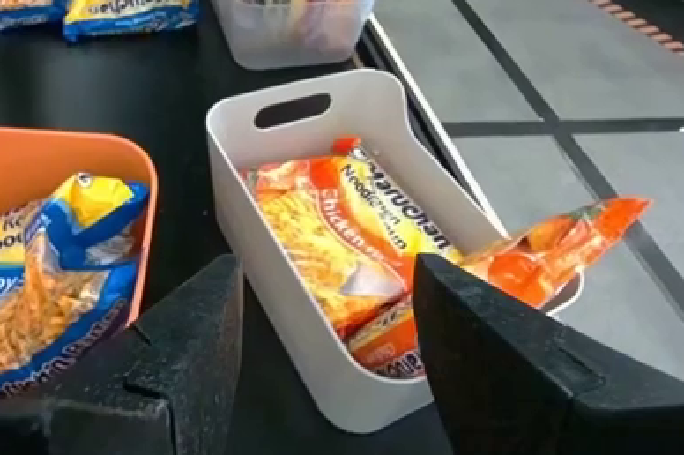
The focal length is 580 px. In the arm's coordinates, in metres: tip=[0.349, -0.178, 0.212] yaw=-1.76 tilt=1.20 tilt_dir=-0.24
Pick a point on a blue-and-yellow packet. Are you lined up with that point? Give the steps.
Blue-and-yellow packet: at (29, 297)
Spot straight below the gripper: below the picture
Error right in the picture: about -0.107 m
Error up in the picture: about 0.087 m
Picture right, in the arm's axes = (cos(yaw), sin(yaw)) = (cos(-1.76), sin(-1.76)) = (-0.188, -0.982)
Picture up, in the arm's axes = (-sin(yaw), cos(yaw)) = (0.982, -0.188)
Move = error right * picture right + error up * picture up = -0.107 * (-0.188, -0.982) + 0.087 * (0.982, -0.188) = (0.106, 0.089) m
Target = tip + move = (0.349, -0.178) + (0.106, 0.089) = (0.455, -0.089) m
Distance to move = sqrt(0.106^2 + 0.089^2) = 0.138 m
Lined up (within 0.02 m)? 0.138 >= 0.02, so no
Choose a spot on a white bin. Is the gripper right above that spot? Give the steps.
White bin: at (249, 210)
Spot straight below the gripper: below the picture
Error right in the picture: about -0.013 m
Error up in the picture: about 0.146 m
Picture right, in the arm's axes = (cos(yaw), sin(yaw)) = (cos(-1.76), sin(-1.76)) = (-0.188, -0.982)
Picture up, in the arm's axes = (-sin(yaw), cos(yaw)) = (0.982, -0.188)
Move = error right * picture right + error up * picture up = -0.013 * (-0.188, -0.982) + 0.146 * (0.982, -0.188) = (0.146, -0.015) m
Target = tip + move = (0.349, -0.178) + (0.146, -0.015) = (0.495, -0.193) m
Distance to move = sqrt(0.146^2 + (-0.015)^2) = 0.147 m
Lined up (within 0.02 m)? 0.147 >= 0.02, so no
